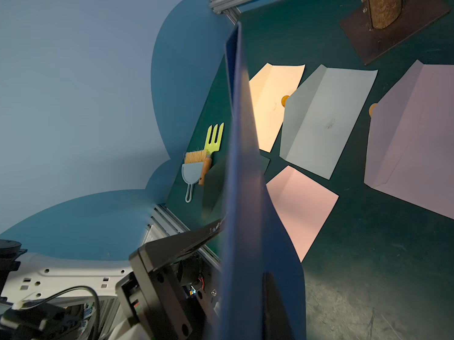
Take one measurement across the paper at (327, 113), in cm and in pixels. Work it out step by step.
True size ≈ 14.2 cm
Opposite edges: (290, 97), (353, 125)
Size in the image = √((353 − 290)² + (125 − 97)²) = 69 px
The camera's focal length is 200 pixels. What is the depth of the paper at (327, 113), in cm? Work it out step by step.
Depth = focal length × true size ÷ size in the image = 200 × 14.2 ÷ 69 = 41.2 cm
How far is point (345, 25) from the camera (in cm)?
46.9
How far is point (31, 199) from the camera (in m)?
0.53
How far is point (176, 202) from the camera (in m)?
0.69
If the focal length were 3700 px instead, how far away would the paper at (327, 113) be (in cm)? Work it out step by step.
Depth = focal length × true size ÷ size in the image = 3700 × 14.2 ÷ 69 = 761.4 cm
